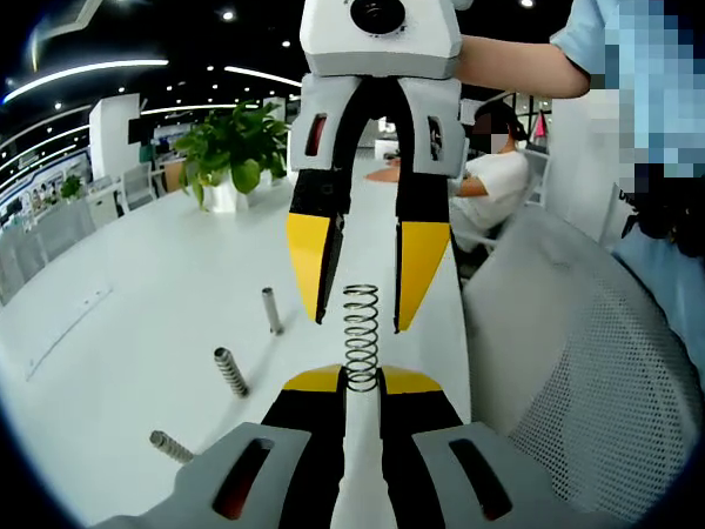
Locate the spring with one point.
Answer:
(360,335)

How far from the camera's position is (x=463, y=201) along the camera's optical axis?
101.1 cm

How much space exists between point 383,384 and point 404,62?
0.149 meters

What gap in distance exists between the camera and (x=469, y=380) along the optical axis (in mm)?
210

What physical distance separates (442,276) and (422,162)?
29.8cm

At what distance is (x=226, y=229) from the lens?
0.525 meters

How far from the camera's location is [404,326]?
4.22 inches

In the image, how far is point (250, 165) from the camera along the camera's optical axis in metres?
0.532

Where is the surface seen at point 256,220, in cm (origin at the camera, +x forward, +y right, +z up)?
(57.3, -23.5, 10.7)

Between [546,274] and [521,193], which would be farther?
[521,193]

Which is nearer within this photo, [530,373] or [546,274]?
[530,373]

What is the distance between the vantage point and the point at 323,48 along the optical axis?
85 mm

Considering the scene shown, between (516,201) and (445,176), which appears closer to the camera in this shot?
(445,176)

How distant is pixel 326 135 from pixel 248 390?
21.9 centimetres

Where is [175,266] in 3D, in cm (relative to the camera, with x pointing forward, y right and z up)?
(38.1, -33.1, -0.5)

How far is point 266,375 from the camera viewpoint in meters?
0.216

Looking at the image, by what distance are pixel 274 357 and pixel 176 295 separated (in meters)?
0.206

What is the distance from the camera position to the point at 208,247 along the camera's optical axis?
448 mm
